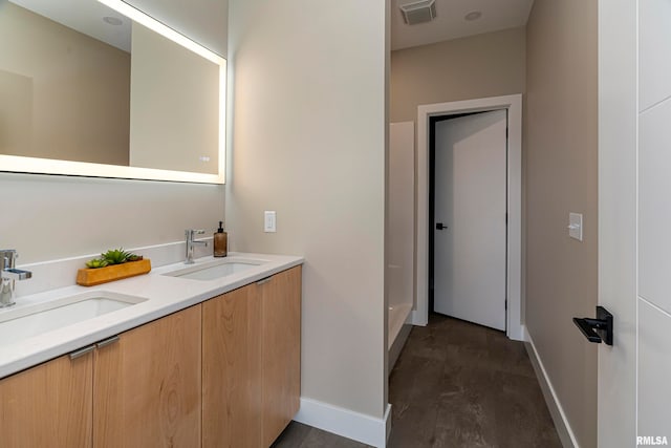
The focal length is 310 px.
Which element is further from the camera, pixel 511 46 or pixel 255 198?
pixel 511 46

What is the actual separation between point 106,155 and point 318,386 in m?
1.53

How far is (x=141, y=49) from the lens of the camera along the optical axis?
4.78ft

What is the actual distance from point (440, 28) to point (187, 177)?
2.59m

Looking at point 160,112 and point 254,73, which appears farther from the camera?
point 254,73

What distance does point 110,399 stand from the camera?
31.3 inches

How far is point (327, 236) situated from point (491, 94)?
89.2 inches

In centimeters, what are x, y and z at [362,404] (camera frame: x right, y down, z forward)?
(14, 94, 161)

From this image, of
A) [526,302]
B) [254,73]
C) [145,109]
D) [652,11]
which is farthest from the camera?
[526,302]

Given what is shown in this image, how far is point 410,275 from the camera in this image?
10.4 ft

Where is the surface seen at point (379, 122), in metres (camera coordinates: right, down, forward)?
(0.22, -0.51, 1.54)

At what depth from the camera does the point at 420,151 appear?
3.09 metres

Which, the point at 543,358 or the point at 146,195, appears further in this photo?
the point at 543,358

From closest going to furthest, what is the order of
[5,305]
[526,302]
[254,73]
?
[5,305]
[254,73]
[526,302]

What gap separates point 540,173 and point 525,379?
4.83 ft

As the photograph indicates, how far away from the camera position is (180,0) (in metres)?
1.65

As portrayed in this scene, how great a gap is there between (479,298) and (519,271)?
510mm

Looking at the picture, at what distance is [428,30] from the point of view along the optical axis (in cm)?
284

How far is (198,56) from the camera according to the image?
1.77 meters

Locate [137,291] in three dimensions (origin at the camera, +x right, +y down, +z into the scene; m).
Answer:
(-0.70, 0.24, 1.09)

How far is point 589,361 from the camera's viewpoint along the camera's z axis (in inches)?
50.3

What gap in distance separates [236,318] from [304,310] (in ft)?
1.82

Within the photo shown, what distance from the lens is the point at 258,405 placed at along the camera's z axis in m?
1.37
